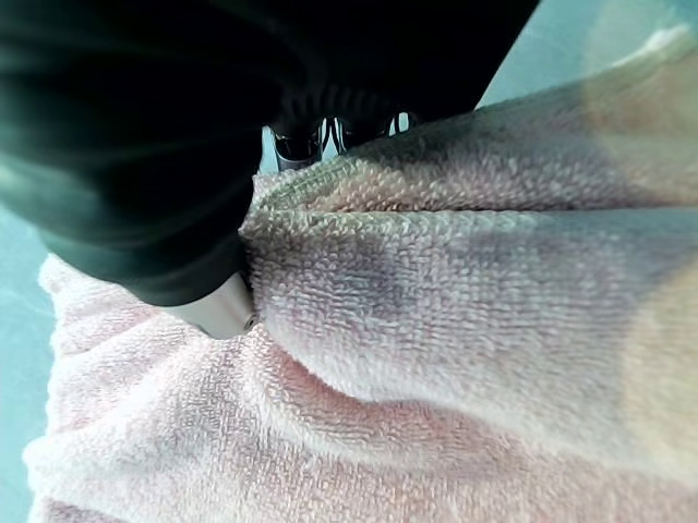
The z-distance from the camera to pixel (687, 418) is 0.086 meters.
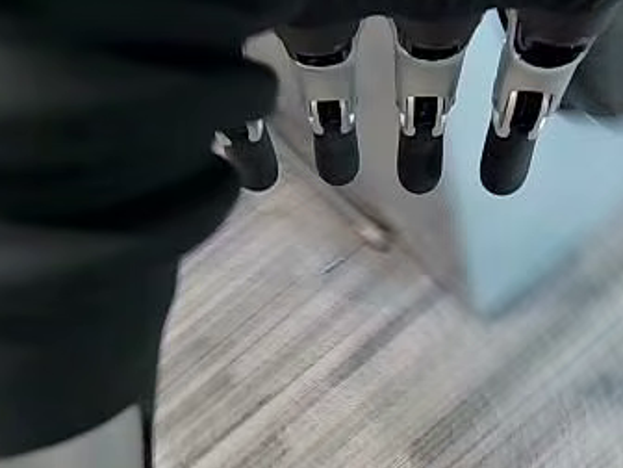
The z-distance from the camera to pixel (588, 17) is 0.093 meters.
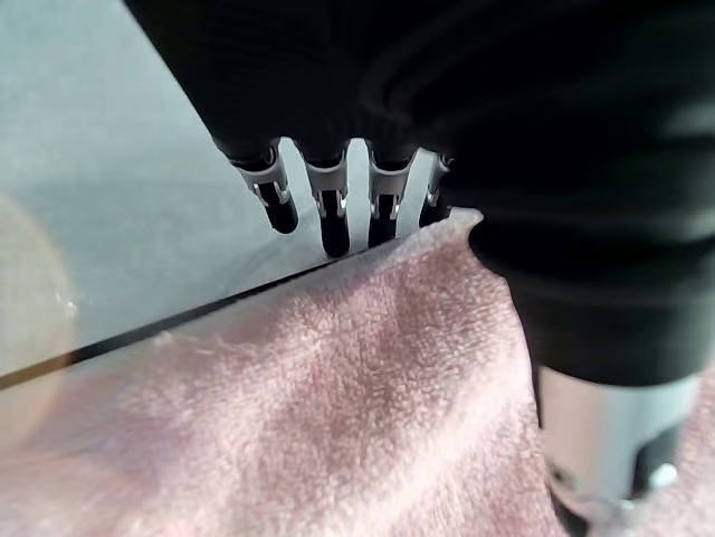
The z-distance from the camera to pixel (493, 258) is 0.062 meters.
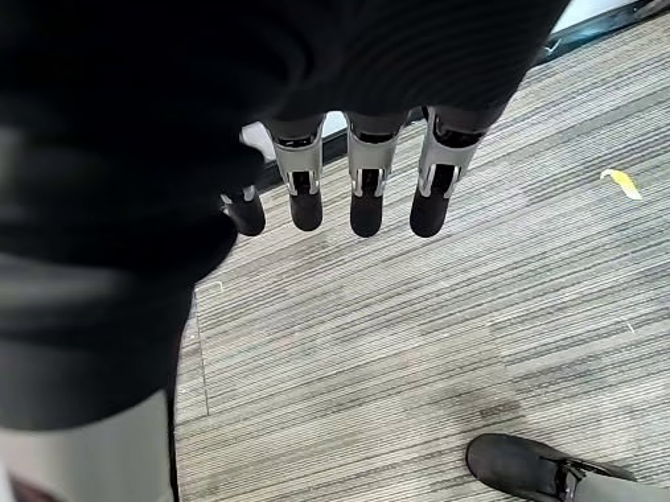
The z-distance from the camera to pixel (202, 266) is 0.067 meters.
